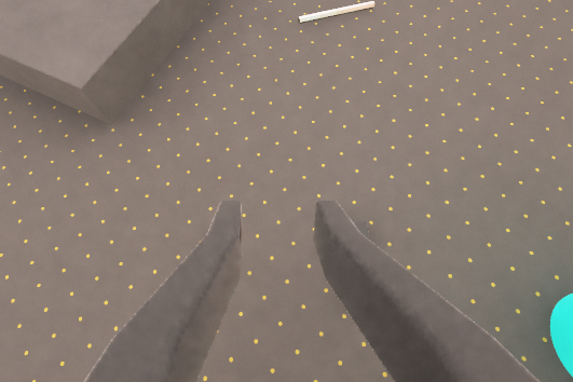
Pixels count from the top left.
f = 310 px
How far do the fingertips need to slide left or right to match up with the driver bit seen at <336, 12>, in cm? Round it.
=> 7 cm right
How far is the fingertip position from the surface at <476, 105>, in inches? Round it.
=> 8 in
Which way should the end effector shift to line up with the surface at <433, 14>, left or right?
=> right
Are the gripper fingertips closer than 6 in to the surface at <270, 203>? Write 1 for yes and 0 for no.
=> 1
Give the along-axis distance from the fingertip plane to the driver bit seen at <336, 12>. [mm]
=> 203 mm
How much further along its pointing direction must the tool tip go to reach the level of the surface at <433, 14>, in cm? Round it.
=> 20 cm
